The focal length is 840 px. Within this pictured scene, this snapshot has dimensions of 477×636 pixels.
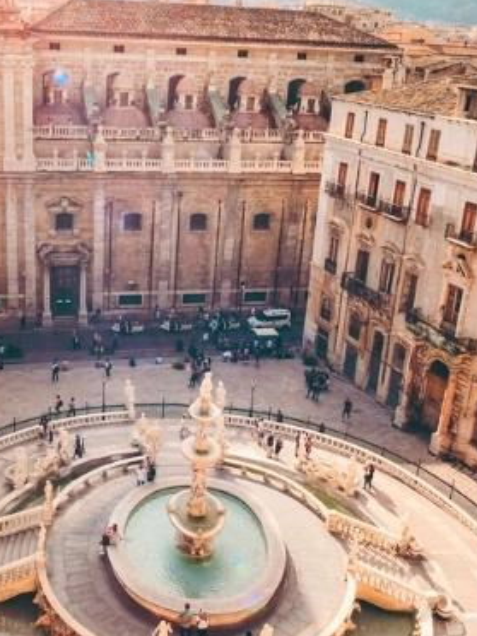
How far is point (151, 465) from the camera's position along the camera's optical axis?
27.5 metres

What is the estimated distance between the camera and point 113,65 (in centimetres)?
4589

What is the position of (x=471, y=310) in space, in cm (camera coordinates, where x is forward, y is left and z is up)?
(3204, -857, 26)

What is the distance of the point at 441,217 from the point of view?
3314 cm

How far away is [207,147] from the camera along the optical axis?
4594 cm

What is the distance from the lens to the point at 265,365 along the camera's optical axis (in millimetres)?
41328

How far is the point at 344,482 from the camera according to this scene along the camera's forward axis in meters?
29.1

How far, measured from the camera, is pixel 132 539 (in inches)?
909

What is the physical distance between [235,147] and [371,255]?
36.6 ft

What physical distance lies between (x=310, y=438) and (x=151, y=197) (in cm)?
1801

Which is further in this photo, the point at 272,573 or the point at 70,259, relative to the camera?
the point at 70,259

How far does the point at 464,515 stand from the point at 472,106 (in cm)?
1520

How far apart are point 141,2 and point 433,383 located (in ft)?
96.6

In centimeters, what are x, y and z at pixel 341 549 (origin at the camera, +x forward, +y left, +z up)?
(2442, -295, -673)

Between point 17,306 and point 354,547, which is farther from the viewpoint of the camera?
point 17,306

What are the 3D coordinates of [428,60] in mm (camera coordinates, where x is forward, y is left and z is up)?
(52883, -11438, 15623)

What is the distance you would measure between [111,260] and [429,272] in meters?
17.9

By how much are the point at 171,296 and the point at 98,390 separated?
433 inches

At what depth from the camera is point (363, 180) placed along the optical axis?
125 feet

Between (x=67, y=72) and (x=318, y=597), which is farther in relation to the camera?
(x=67, y=72)

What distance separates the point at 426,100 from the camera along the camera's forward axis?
35481 mm

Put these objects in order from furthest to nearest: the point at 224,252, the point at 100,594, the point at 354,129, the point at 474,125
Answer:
the point at 224,252
the point at 354,129
the point at 474,125
the point at 100,594

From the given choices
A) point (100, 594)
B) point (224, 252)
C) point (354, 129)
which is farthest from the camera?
point (224, 252)
